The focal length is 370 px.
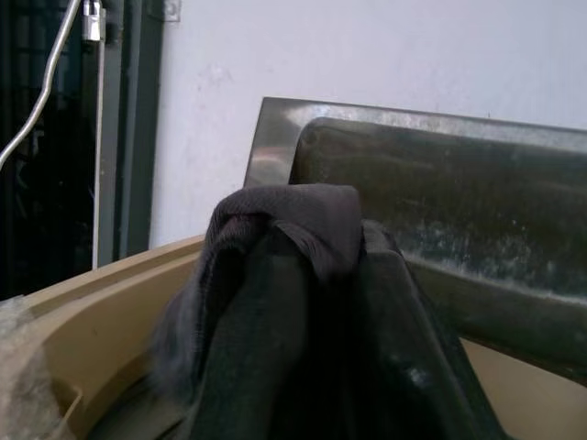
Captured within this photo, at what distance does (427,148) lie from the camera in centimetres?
31.8

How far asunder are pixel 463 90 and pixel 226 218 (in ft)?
1.460

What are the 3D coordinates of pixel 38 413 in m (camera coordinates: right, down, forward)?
(-0.128, 0.100, 0.187)

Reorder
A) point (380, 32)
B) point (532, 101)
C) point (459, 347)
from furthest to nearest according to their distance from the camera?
point (380, 32)
point (532, 101)
point (459, 347)

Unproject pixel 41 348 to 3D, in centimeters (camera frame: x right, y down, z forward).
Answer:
(-14.5, 7.7, 21.3)

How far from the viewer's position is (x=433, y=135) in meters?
0.317

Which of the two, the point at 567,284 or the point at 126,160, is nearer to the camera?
the point at 567,284

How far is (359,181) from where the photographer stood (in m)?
0.344

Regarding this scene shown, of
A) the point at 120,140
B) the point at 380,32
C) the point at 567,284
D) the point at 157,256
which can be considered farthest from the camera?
the point at 120,140

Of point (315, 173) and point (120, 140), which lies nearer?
point (315, 173)

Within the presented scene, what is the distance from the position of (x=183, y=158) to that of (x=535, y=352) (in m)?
0.579

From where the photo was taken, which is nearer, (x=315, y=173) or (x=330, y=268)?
(x=330, y=268)

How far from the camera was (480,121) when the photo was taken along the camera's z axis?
0.989 ft

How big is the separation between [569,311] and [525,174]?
10.3 centimetres

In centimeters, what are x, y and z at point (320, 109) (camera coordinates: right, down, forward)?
(2.7, -10.5, 36.8)

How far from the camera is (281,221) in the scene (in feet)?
0.251

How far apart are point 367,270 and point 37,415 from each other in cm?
20.4

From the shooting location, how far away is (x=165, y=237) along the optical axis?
0.711m

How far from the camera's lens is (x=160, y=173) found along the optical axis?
0.704 meters

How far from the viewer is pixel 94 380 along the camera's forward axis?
0.255m

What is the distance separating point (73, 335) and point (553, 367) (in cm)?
33.4

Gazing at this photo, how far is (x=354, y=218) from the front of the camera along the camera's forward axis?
79mm

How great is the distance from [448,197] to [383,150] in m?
0.070
